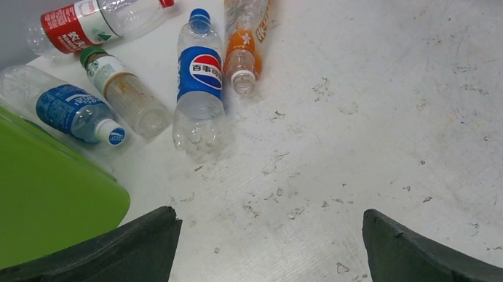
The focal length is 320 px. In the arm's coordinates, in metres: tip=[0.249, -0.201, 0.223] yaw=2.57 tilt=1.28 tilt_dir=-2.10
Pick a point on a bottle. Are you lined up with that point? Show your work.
Bottle: pixel (68, 108)
Spot straight below the gripper: (302, 267)
Offset right in the picture ≈ -0.290 m
Offset up in the picture ≈ 0.188 m
Picture right, in the arm's axes = (cos(yaw), sin(yaw)) = (cos(2.57), sin(2.57)) = (-0.841, 0.541)
Picture up, in the arm's axes = (-sin(yaw), cos(yaw)) = (-0.541, -0.841)
Move = offset right * picture right + offset up * picture up = -0.290 * (-0.841, 0.541) + 0.188 * (-0.541, -0.841) = (0.142, -0.315) m
Target = tip + move = (0.249, -0.201) + (0.142, -0.315) = (0.391, -0.516) m
Length of the move = sqrt(0.142^2 + (-0.315)^2) = 0.346 m
Lined up (within 0.02 m)? 0.346 >= 0.02, so no
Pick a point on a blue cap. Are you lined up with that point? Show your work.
Blue cap: pixel (200, 17)
Spot straight below the gripper: (302, 267)
Offset right in the picture ≈ -0.140 m
Offset up in the picture ≈ 0.347 m
Picture right, in the arm's axes = (cos(yaw), sin(yaw)) = (cos(2.57), sin(2.57)) = (-0.841, 0.541)
Picture up, in the arm's axes = (-sin(yaw), cos(yaw)) = (-0.541, -0.841)
Move = offset right * picture right + offset up * picture up = -0.140 * (-0.841, 0.541) + 0.347 * (-0.541, -0.841) = (-0.070, -0.368) m
Target = tip + move = (0.249, -0.201) + (-0.070, -0.368) = (0.179, -0.569) m
Length of the move = sqrt((-0.070)^2 + (-0.368)^2) = 0.375 m
Lined up (within 0.02 m)? 0.375 >= 0.02, so no
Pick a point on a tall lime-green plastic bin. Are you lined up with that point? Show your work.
Tall lime-green plastic bin: pixel (48, 200)
Spot straight below the gripper: (302, 267)
Offset right in the picture ≈ -0.230 m
Offset up in the picture ≈ 0.048 m
Picture right, in the arm's axes = (cos(yaw), sin(yaw)) = (cos(2.57), sin(2.57)) = (-0.841, 0.541)
Picture up, in the arm's axes = (-sin(yaw), cos(yaw)) = (-0.541, -0.841)
Move = offset right * picture right + offset up * picture up = -0.230 * (-0.841, 0.541) + 0.048 * (-0.541, -0.841) = (0.167, -0.165) m
Target = tip + move = (0.249, -0.201) + (0.167, -0.165) = (0.416, -0.366) m
Length of the move = sqrt(0.167^2 + (-0.165)^2) = 0.235 m
Lined up (within 0.02 m)? 0.235 >= 0.02, so no
